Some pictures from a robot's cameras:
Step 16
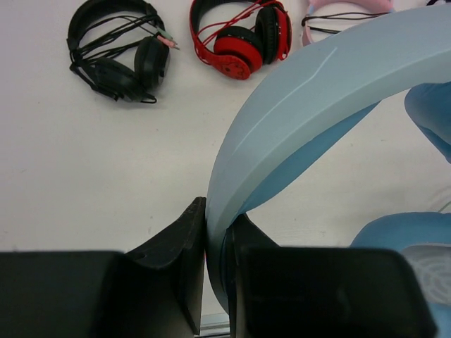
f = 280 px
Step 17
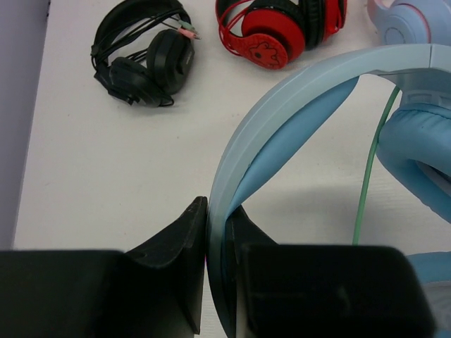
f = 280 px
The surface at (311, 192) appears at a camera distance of 34 cm.
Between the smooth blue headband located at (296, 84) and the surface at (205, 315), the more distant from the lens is the surface at (205, 315).
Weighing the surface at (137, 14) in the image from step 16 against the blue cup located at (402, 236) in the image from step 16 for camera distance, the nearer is the blue cup located at (402, 236) in the image from step 16.
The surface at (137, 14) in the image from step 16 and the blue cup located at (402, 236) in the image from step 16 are 53 cm apart.
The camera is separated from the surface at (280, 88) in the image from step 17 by 11 cm.
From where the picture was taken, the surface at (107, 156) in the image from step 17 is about 43 cm away.
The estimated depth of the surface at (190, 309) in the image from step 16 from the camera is 8 cm.
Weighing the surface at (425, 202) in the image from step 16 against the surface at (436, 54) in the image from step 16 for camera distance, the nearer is the surface at (436, 54) in the image from step 16.
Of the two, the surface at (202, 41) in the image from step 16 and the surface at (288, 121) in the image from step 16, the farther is the surface at (202, 41) in the image from step 16.
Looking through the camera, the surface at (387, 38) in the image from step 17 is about 33 cm away.
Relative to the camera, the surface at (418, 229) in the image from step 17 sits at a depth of 31 cm.
